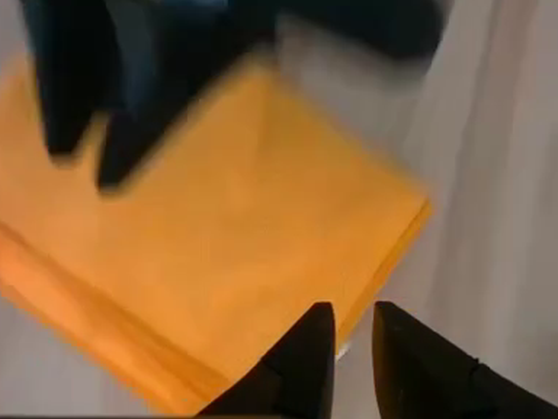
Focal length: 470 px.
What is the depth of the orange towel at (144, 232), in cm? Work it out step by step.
Real size ≈ 16.6 cm
Edge pixels: (68, 338), (266, 65)
Apparent size = sqrt((266 - 68)^2 + (338 - 65)^2) = 337 px
Depth = focal length * real size / apparent size = 470 * 16.6 / 337 = 23.2 cm
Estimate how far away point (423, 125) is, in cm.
25.4
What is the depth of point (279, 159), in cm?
23.7
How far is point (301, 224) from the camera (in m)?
0.23
